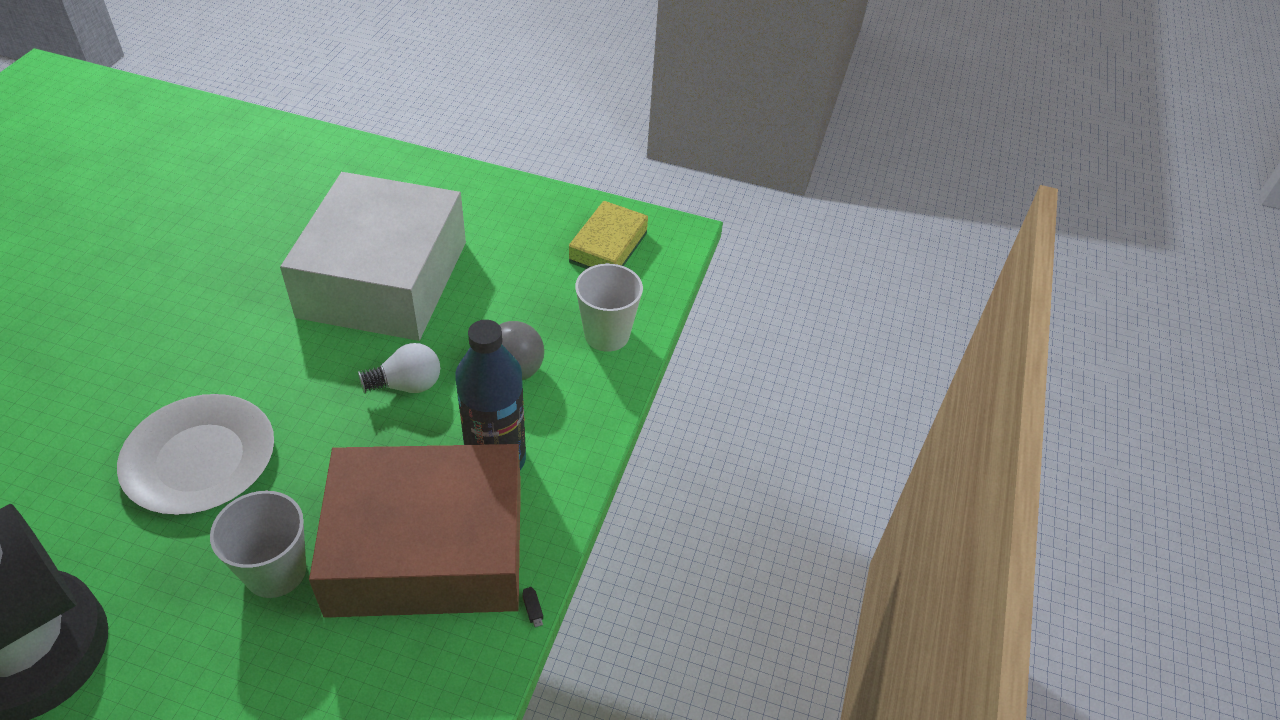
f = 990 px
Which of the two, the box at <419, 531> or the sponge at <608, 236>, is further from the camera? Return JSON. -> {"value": "sponge"}
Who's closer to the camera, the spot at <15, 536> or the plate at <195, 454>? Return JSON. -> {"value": "spot at <15, 536>"}
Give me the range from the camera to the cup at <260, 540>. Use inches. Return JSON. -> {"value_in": 36.5}
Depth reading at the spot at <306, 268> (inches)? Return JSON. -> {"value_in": 42.5}
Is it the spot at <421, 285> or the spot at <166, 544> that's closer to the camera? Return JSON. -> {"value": "spot at <166, 544>"}
